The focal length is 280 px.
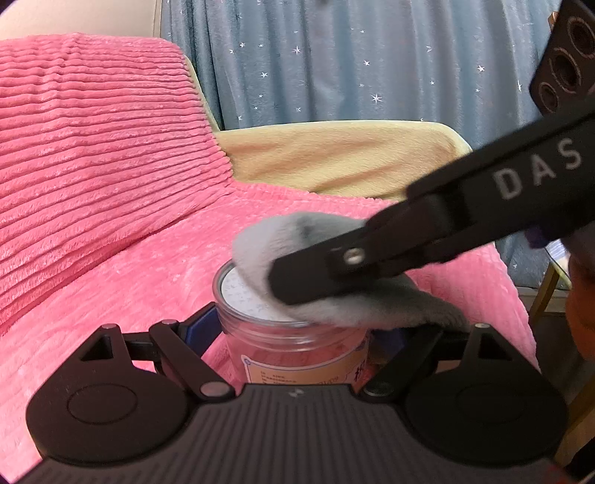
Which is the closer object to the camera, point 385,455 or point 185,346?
point 385,455

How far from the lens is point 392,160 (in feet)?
1.611

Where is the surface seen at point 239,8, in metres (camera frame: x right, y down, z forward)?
(-0.175, -0.693, 0.585)

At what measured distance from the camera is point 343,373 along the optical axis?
11.2cm

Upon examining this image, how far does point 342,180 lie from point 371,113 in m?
0.301

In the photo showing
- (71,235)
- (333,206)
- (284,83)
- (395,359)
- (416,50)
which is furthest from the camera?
(284,83)

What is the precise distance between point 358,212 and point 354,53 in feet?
1.640

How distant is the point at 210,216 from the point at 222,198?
110 mm

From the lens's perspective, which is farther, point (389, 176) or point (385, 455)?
point (389, 176)

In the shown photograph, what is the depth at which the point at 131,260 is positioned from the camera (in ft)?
1.086

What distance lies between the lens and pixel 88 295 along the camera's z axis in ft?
0.833

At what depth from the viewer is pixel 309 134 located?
527 mm

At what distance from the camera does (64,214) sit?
0.265 metres

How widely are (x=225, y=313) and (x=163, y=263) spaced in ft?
0.824

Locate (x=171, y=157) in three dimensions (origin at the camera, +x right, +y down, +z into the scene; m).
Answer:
(-0.240, -0.164, 0.467)

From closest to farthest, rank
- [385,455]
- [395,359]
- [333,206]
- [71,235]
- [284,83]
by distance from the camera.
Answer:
[385,455], [395,359], [71,235], [333,206], [284,83]

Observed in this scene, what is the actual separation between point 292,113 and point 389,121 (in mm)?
382

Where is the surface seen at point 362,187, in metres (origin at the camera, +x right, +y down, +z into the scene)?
(0.127, -0.114, 0.542)

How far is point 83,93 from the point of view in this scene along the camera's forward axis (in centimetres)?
28.6

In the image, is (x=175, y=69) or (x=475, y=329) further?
(x=175, y=69)

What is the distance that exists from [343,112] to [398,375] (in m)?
0.755

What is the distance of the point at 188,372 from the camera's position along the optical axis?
6.7 centimetres

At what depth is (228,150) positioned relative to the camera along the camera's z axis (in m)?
0.611
